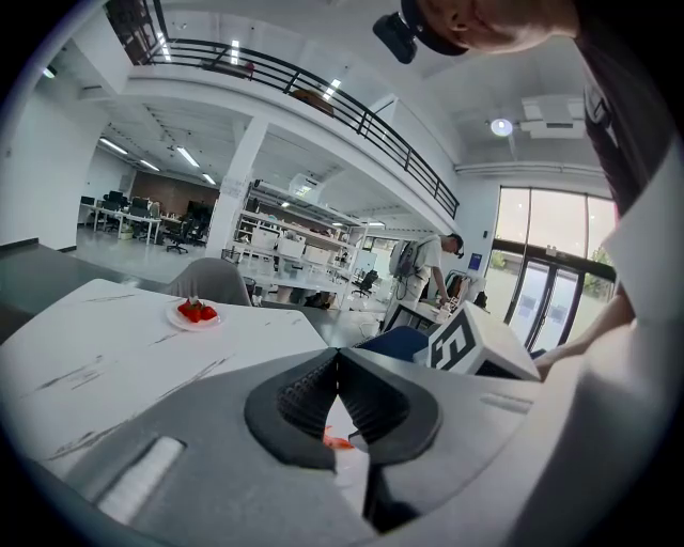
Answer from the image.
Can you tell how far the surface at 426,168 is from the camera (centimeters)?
approximately 321.4 centimeters
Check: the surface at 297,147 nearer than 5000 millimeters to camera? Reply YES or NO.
YES
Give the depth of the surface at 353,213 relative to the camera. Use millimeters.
approximately 5397 millimeters
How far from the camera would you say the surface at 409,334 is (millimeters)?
approximately 546 millimeters
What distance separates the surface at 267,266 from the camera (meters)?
approximately 2.379 meters
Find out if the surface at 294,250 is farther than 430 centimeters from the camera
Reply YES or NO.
NO
